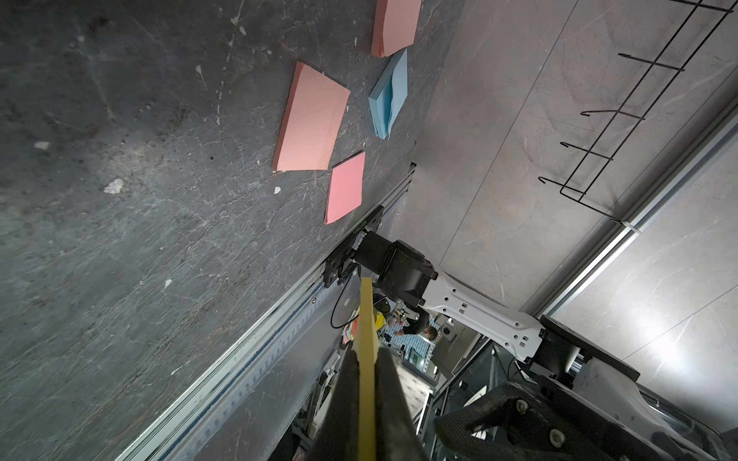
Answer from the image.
[request] how far away is the spot at (532, 210) from the camera in this shot
[reply] 61.5 centimeters
[request] Give me the range from the camera to the spot at (608, 184).
[reply] 52.7 centimeters
[request] What is the distance between the camera and the spot at (201, 310)?
[reply] 20.0 centimeters
[request] Tell me by how much the spot at (246, 436) is farther from the camera than the spot at (251, 41).
[reply] 26.4 centimeters
[request] What's the camera depth reading for the spot at (560, 171)?
[reply] 55.7 centimeters
[request] Distance of the spot at (381, 368) from the lens?
[reply] 8.3 centimeters
